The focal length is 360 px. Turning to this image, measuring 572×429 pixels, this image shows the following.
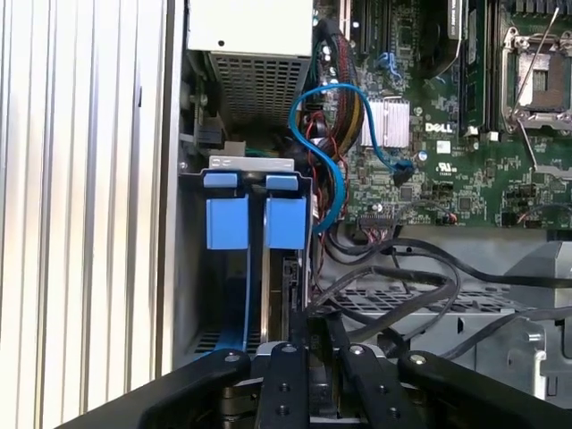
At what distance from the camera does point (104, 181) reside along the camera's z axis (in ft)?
1.047

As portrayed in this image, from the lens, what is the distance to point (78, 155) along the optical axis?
1.041ft

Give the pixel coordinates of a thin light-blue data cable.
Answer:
[340,183]

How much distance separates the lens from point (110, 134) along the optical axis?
0.321 meters

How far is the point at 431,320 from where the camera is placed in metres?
0.246

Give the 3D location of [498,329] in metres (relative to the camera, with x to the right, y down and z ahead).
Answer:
(0.137, 0.071, 0.226)

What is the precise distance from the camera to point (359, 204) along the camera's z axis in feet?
1.060

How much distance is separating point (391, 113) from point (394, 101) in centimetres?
1.2

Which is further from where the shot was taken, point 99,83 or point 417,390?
point 99,83

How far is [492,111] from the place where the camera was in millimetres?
320

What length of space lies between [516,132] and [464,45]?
96 mm

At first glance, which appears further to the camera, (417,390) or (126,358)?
(126,358)

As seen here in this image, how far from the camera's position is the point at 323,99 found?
31.4cm

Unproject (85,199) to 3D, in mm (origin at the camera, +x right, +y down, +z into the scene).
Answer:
(-181, -18, 317)

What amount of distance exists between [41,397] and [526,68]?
54.0 centimetres

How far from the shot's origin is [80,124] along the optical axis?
1.044 ft

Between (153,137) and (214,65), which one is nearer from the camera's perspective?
(214,65)

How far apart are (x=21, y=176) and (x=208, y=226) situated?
24.1cm
